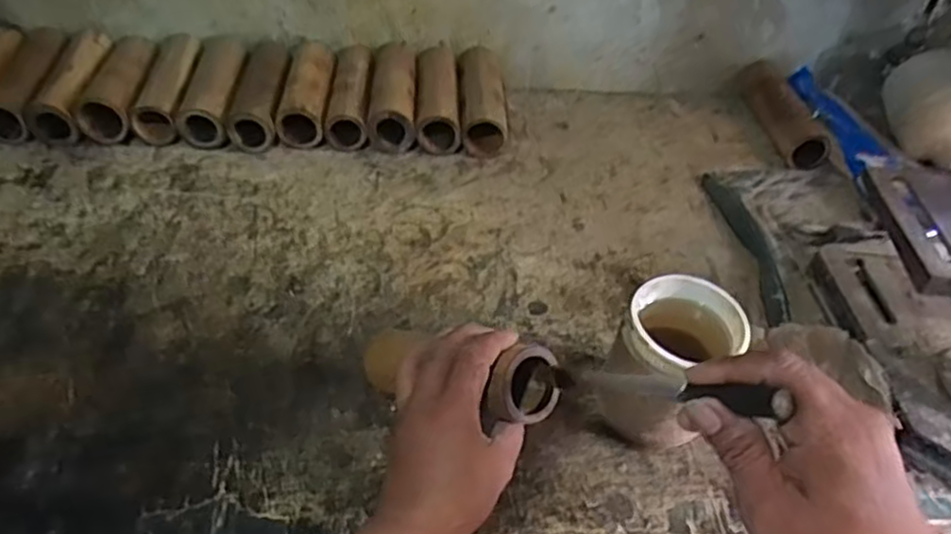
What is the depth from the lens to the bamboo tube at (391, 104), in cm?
88.9
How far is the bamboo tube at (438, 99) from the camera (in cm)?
89.8
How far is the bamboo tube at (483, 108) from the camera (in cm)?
89.8
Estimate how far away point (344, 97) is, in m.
0.868
